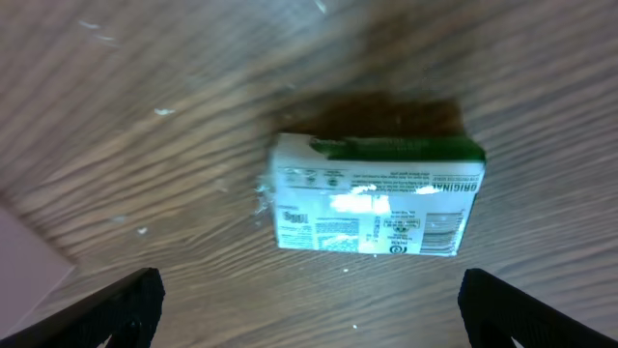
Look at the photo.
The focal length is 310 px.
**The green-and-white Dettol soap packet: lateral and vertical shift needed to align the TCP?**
2.9 cm right and 1.0 cm up.

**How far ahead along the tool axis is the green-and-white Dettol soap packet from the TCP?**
4.1 cm along the approach axis.

